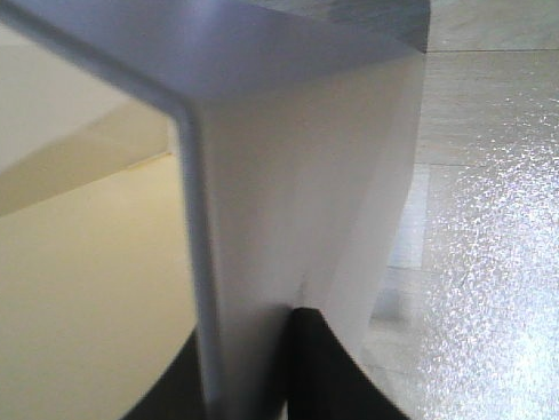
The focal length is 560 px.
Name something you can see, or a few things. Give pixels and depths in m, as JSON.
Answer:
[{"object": "bin wall", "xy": [269, 181], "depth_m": 0.097}]

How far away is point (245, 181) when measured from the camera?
0.087 m

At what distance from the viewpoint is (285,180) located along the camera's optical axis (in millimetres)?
105

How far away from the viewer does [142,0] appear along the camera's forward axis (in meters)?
0.134

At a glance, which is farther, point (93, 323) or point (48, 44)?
point (93, 323)

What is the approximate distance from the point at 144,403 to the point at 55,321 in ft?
0.855

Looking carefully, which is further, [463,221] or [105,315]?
[463,221]

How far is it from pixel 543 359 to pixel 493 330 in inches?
2.30

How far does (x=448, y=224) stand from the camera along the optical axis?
674 mm

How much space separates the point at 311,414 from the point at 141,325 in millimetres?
263

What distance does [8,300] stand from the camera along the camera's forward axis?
329 mm

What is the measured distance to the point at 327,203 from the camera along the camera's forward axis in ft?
0.472

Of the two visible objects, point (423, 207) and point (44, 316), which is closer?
point (44, 316)

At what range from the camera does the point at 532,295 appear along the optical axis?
64.2cm

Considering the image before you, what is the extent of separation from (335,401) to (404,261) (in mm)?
631

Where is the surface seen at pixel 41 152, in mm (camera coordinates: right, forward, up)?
(-180, 425, 43)

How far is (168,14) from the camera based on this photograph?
0.419 feet

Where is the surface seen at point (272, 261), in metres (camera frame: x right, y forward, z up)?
(-0.001, 0.106, -0.010)
